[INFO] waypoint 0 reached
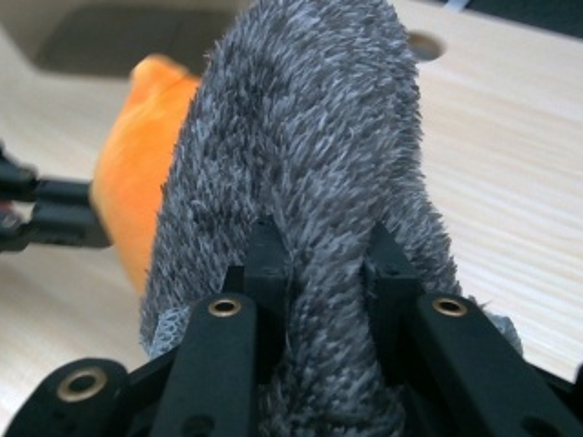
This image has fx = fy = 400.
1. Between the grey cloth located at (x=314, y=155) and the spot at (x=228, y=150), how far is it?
About 0.9 inches, straight-line.
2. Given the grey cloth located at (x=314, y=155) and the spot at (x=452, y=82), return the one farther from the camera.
It would be the spot at (x=452, y=82).
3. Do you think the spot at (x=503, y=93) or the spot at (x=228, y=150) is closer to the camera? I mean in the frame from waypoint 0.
The spot at (x=228, y=150) is in front.
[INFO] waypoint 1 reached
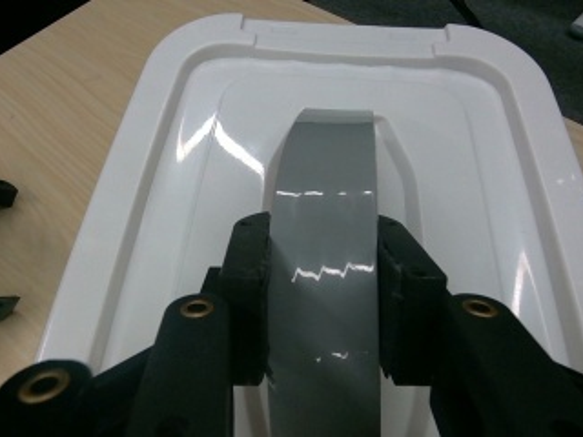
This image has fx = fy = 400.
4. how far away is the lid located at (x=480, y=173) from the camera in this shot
That's 5.9 inches.
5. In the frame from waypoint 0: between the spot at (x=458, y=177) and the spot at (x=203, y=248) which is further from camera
That's the spot at (x=458, y=177).
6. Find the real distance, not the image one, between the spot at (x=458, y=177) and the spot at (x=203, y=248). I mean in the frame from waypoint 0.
They're about 9.6 inches apart.
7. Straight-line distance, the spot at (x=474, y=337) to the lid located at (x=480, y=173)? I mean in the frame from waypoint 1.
It comes to 4.1 inches.
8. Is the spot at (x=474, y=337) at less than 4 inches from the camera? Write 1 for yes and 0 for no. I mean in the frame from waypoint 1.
1
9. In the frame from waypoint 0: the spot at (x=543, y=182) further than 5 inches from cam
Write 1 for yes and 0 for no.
1
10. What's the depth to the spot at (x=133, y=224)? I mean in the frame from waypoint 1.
Estimated at 4.9 inches.
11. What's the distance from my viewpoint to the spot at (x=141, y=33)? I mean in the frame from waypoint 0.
Close to 12.1 inches.
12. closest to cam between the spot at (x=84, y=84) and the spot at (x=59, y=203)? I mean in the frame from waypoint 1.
The spot at (x=59, y=203) is nearer the lens.
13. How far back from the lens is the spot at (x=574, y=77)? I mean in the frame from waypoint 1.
Its depth is about 49.4 inches.
